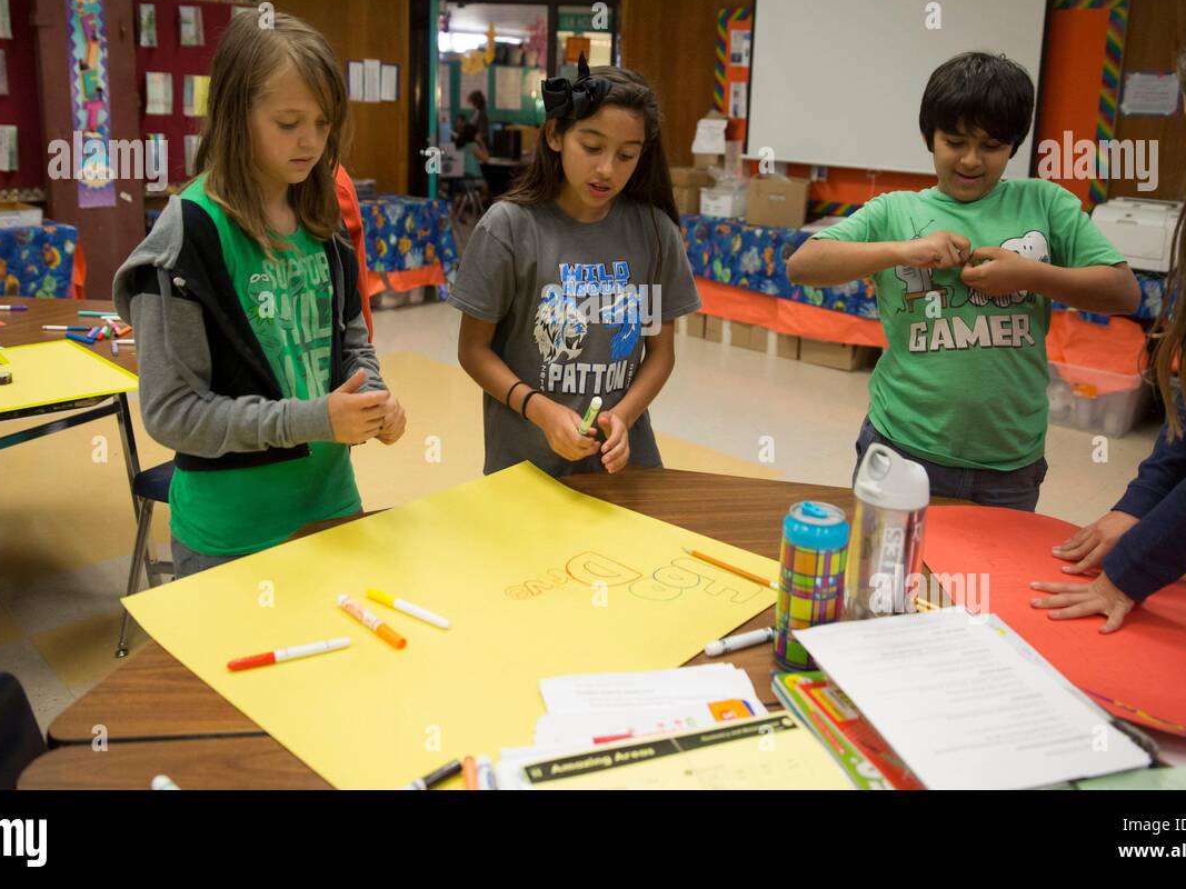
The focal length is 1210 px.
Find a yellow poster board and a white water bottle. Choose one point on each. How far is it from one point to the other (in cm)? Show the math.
Yellow poster board: at (495, 601), depth: about 145.2 cm
White water bottle: at (885, 533), depth: about 134.6 cm
Gap across the image: about 45.5 cm
Depth gap = 145.2 - 134.6 = 10.6 cm
Distance = sqrt(gap across the image^2 + depth gap^2) = sqrt(45.5^2 + 10.6^2) = 46.7 cm
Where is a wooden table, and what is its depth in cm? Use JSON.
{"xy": [250, 758], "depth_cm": 122.8}
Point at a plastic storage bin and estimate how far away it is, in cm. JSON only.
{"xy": [1096, 399], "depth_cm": 391.5}
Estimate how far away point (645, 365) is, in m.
1.924
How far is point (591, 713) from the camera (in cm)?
128.2
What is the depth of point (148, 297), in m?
1.572
